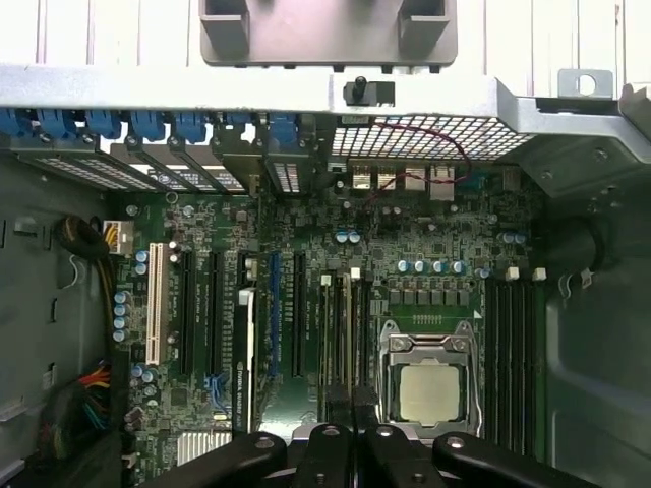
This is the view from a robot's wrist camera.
> Tell me the distance from the viewpoint to the socket at (427, 379). In centimeters, please. Answer in JSON.
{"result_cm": 29.2}
> Which one is more in the foreground, the ram at (346, 337) or the spot at (280, 104)? Answer in JSON.
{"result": "spot at (280, 104)"}
> What's the straight distance from the socket at (427, 379) over to the spot at (280, 104) in centimeters? Answer in JSON.
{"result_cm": 22.5}
> Would you say the spot at (191, 317) lies more than 20 cm from where the camera is? Answer in JSON.
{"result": true}
> Which has the larger depth value, the spot at (605, 240) or the spot at (279, 65)? Answer in JSON.
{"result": "spot at (279, 65)"}
